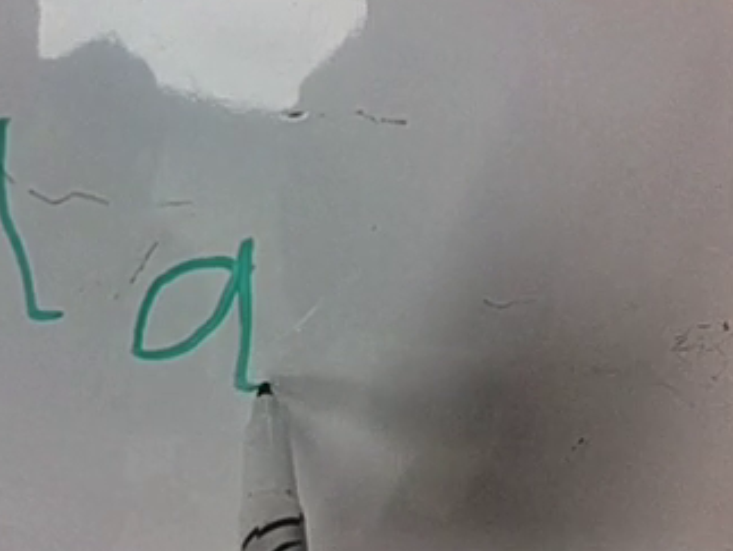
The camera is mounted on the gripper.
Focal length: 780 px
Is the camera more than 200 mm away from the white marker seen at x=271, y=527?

No.

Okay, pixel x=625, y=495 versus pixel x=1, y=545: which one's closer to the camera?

Pixel x=625, y=495.

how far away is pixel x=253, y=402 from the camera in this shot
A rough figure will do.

147 mm.

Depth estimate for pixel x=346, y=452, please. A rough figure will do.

149 mm.

